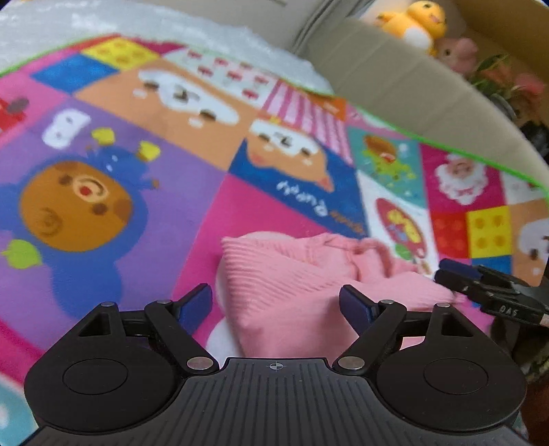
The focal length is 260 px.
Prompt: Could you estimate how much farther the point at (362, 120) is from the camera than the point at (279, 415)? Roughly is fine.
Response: It's 54 centimetres deeper.

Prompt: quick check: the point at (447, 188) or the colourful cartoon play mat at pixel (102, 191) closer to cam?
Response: Pretty sure it's the colourful cartoon play mat at pixel (102, 191).

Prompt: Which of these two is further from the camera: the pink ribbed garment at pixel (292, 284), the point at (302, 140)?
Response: Looks like the point at (302, 140).

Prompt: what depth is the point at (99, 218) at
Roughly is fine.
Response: About 14 centimetres.

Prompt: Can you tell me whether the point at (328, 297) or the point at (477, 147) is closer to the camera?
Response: The point at (328, 297) is nearer the lens.

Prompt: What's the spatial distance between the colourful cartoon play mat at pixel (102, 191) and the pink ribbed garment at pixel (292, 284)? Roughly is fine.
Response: I'd say 14 centimetres.

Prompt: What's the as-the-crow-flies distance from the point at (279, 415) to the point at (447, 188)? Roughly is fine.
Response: Close to 57 centimetres.

